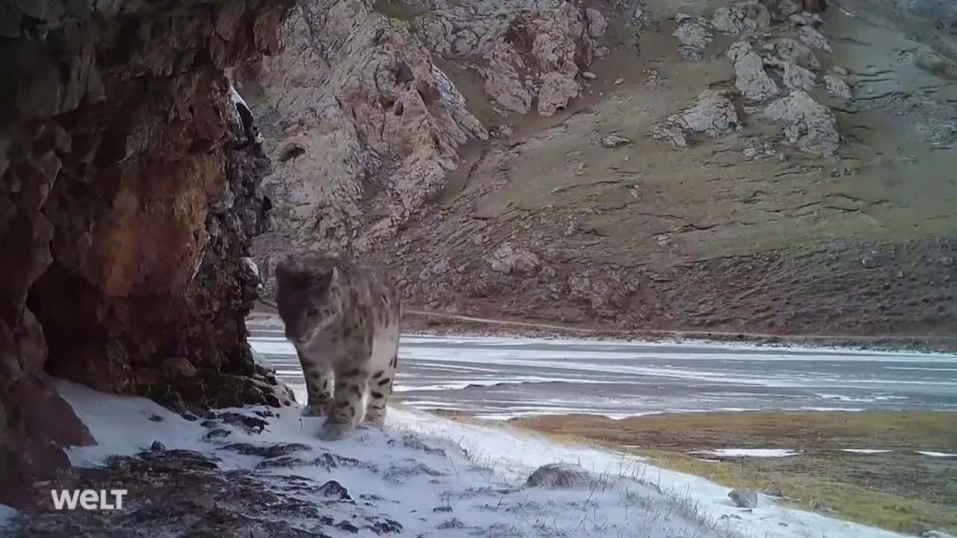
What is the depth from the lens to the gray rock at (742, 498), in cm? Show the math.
Edge pixels: (727, 494), (758, 499)
Real size across the line of sight ~ 28.6 cm
Size in pixels = sqrt((758 - 727)**2 + (499 - 494)**2) = 31 px
Focal length ~ 860 px
Depth = focal length * real size / size in pixels = 860 * 28.6 / 31 = 793.4 cm
